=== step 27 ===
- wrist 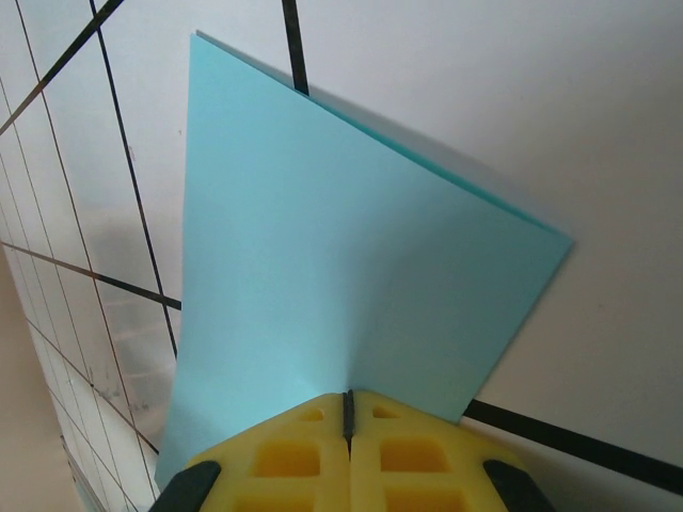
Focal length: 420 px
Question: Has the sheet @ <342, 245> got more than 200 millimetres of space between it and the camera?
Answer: No

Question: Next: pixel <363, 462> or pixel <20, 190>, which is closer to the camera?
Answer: Pixel <363, 462>

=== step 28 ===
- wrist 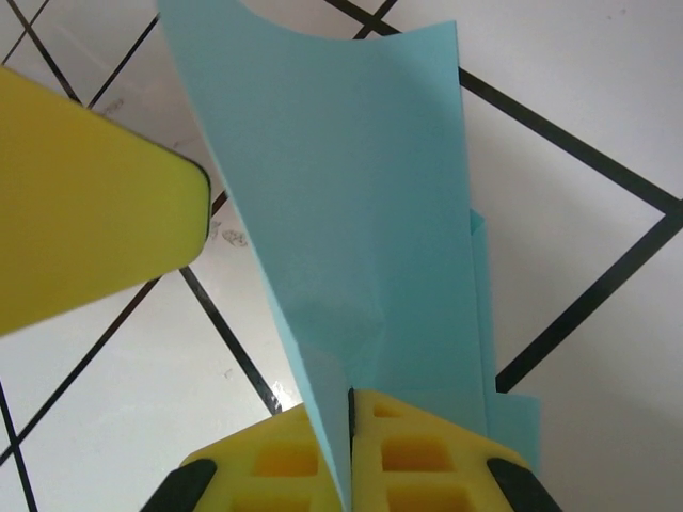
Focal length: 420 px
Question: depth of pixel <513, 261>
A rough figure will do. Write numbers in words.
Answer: Ninety-eight millimetres

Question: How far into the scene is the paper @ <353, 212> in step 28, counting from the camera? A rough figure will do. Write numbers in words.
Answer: One hundred seventeen millimetres

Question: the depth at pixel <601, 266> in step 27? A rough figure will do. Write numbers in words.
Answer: Fifty-two millimetres

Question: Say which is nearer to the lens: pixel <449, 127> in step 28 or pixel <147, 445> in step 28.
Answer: Pixel <449, 127> in step 28

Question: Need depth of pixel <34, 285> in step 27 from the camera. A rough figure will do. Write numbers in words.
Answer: Four hundred thirteen millimetres

